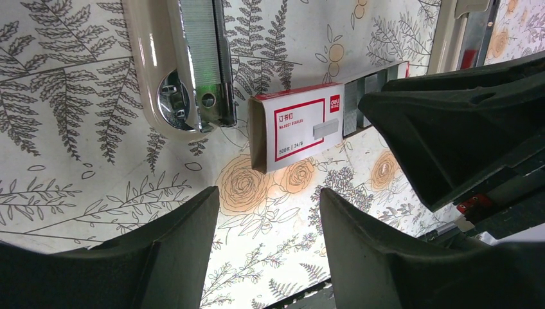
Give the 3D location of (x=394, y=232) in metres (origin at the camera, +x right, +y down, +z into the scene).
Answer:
(0.038, 0.024, 0.086)

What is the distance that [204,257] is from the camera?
120 mm

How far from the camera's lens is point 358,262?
85 mm

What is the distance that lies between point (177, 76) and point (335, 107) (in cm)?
9.4

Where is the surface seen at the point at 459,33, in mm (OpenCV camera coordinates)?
(150, -100, 221)

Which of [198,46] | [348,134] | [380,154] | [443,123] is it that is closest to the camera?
[198,46]

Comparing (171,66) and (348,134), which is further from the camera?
(348,134)

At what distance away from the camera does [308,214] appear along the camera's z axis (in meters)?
0.210

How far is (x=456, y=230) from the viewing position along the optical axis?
0.420 metres

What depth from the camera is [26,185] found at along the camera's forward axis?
105 mm

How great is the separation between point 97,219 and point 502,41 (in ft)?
1.341

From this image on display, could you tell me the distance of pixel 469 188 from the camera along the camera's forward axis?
0.126 metres

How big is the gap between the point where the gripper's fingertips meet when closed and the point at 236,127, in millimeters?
39

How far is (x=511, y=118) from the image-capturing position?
106 mm

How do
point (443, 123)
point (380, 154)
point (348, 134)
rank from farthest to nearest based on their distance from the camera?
1. point (380, 154)
2. point (348, 134)
3. point (443, 123)

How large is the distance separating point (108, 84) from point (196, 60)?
4.2cm

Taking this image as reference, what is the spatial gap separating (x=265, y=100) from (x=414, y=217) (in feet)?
0.923

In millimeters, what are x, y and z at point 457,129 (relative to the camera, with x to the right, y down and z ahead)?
(89, -13, 133)

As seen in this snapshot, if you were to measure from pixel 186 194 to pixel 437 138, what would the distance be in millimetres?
135

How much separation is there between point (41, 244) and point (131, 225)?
1.35 inches

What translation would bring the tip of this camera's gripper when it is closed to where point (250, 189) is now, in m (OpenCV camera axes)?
(-0.012, 0.001, 0.020)

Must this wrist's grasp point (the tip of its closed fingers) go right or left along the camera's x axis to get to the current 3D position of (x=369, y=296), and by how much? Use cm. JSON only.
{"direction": "right", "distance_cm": 2.9}

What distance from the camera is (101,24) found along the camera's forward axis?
3.99 inches

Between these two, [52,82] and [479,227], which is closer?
[52,82]

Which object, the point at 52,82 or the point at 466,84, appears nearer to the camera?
the point at 52,82

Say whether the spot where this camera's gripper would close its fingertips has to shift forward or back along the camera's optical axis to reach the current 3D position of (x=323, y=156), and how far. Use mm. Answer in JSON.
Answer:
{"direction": "forward", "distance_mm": 48}

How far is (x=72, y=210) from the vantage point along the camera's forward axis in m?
0.117
